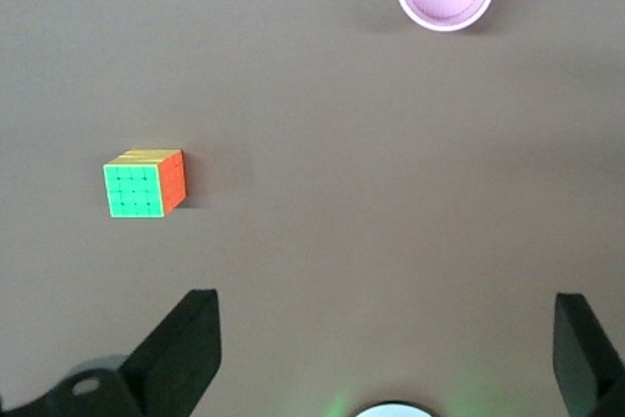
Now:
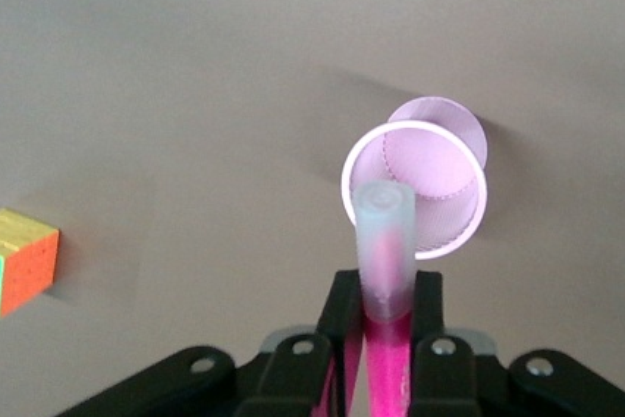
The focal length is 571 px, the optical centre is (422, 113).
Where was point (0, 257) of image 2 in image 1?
[153, 165]
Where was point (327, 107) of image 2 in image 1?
out of view
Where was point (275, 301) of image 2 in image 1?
[363, 143]
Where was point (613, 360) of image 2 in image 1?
[615, 94]
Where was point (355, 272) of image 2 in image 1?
on the gripper
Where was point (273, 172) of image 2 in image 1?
[335, 41]
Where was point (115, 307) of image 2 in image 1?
[240, 197]
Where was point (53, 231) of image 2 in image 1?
[176, 151]
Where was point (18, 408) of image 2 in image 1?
hidden
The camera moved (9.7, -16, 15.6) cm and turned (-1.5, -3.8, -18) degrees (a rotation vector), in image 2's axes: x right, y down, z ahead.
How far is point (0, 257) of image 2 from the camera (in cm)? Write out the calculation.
Same point in image 1: (153, 165)
Lens distortion: small
Without the rotation = (153, 165) rotated by (1.5, 3.8, 18) degrees = (197, 72)
Shift in x = 197 − 0 = 197 px
Pixels from centre = 197 − 422 = -225 px
Depth = (focal length × move right − pixels from centre × move ahead) ÷ shift = (571 × 9.7 − (-225) × 15.6) ÷ 197 = (5538.7 − (-3510)) ÷ 197 = 9048.7 ÷ 197 = 45.9 cm
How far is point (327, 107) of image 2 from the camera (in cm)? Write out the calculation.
Same point in image 1: out of view, so can't triangulate
Depth ≈ 44.1 cm
